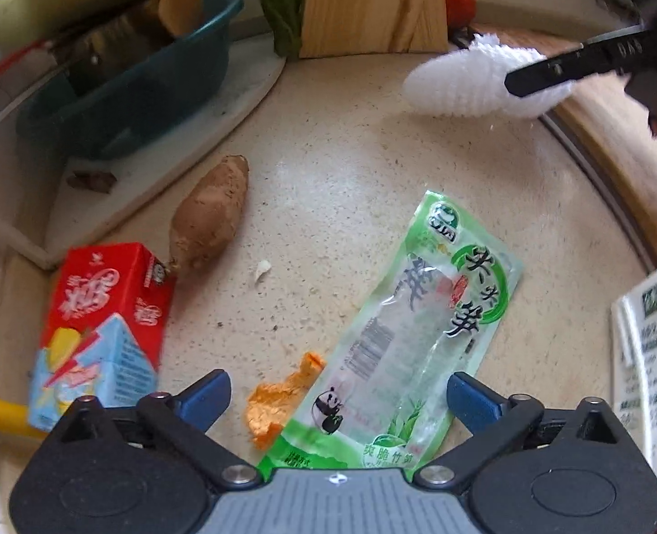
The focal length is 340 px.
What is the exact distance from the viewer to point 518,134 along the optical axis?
0.744ft

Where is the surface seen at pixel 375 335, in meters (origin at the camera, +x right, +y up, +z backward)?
(0.023, -0.033, -0.162)

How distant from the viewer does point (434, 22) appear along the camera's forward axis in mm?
259

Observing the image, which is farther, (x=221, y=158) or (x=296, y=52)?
(x=296, y=52)

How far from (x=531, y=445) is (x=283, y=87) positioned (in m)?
0.31

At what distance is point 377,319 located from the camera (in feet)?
0.54

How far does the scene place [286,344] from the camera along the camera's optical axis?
16.3cm

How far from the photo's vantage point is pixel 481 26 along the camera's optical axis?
11.37 inches

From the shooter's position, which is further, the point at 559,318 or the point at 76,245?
the point at 76,245

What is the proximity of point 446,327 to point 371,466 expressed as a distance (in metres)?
0.08

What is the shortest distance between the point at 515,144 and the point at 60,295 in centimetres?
32.3

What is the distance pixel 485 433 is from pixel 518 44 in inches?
15.32

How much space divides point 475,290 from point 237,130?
0.21 m

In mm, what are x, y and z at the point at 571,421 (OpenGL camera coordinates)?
(68, -41, -68)

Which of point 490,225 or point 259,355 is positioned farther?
point 490,225

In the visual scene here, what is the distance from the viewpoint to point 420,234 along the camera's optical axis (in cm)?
18.5

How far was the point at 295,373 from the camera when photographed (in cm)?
15.5

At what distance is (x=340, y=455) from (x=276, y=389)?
0.04 meters

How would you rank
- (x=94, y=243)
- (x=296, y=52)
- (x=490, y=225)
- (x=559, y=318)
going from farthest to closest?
(x=296, y=52) > (x=94, y=243) > (x=490, y=225) > (x=559, y=318)

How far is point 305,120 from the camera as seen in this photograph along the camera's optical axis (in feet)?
0.80

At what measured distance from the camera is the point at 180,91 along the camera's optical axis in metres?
0.21

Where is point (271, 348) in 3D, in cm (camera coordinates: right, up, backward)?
(-2.8, -4.0, -16.3)

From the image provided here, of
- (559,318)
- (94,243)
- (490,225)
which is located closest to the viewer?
(559,318)
